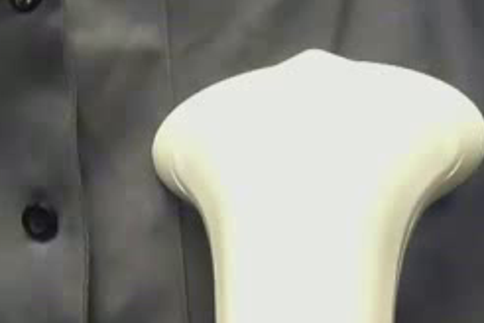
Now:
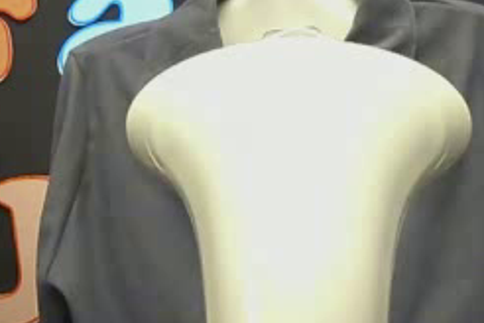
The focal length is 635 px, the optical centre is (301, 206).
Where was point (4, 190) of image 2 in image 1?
out of view
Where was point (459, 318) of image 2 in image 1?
hidden
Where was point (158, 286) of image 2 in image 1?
out of view
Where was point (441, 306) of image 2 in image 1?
hidden
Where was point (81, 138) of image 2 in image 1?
out of view
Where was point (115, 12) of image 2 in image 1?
out of view
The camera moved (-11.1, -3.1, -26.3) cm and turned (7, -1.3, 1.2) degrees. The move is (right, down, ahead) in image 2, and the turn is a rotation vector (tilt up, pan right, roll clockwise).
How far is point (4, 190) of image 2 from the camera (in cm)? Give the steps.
Same point in image 1: out of view, so can't triangulate
Estimated depth ≈ 110.9 cm
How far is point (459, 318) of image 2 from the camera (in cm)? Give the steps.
Same point in image 1: hidden, so can't triangulate
Estimated depth ≈ 47.9 cm
